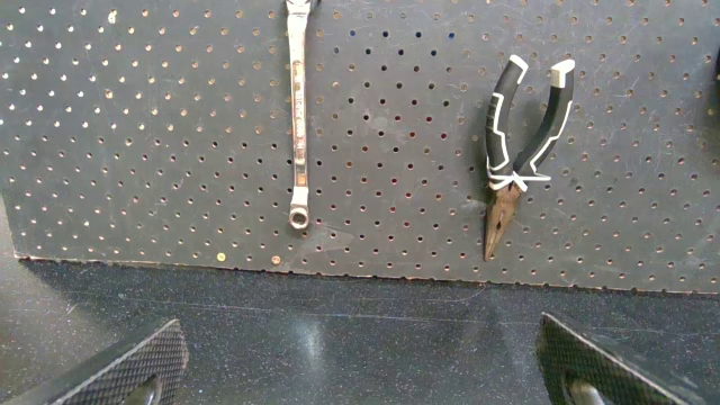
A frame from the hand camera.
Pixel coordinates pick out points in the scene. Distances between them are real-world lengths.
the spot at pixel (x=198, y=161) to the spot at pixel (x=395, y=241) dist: 188mm
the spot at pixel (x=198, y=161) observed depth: 320mm
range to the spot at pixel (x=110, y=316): 294mm
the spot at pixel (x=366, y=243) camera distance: 331mm
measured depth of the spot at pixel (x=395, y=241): 329mm
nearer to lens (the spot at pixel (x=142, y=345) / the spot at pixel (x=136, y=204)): the spot at pixel (x=142, y=345)
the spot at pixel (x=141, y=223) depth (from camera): 339mm
